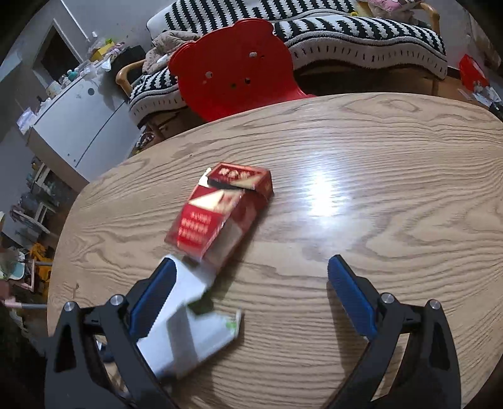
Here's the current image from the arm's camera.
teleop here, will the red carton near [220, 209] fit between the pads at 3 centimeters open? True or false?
False
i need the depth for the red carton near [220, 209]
14.4 centimeters
